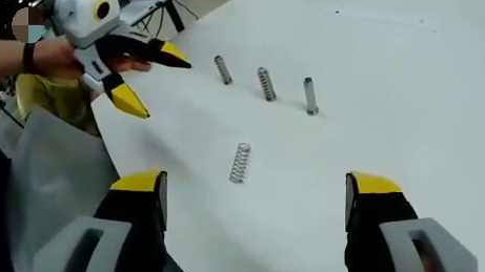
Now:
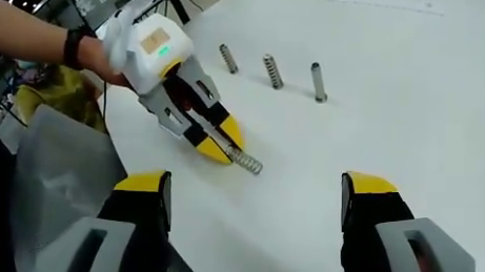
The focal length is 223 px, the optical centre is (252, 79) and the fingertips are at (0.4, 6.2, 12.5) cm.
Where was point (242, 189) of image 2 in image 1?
[236, 196]
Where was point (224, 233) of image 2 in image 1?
[218, 237]
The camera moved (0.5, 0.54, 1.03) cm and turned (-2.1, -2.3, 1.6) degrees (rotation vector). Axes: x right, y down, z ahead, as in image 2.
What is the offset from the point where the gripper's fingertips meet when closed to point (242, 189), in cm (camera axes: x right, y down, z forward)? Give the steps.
Same point in image 1: (236, 196)
Lens distortion: too large to triangulate
Depth by eye ≈ 23.1 cm
Right of the camera ≈ -1.1 cm
Down from the camera ≈ 12.5 cm
Offset = (right, down, depth) - fingertips = (-1.1, 12.5, 23.1) - (0.4, 6.2, 12.5) = (-1.5, 6.3, 10.6) cm
Between the fingers? no
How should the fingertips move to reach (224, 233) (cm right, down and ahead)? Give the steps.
Same point in image 1: (218, 237)
Lens distortion: too large to triangulate
Depth by eye ≈ 19.4 cm
Right of the camera ≈ -3.0 cm
Down from the camera ≈ 16.4 cm
Offset = (right, down, depth) - fingertips = (-3.0, 16.4, 19.4) - (0.4, 6.2, 12.5) = (-3.4, 10.2, 6.9) cm
Between the fingers? no
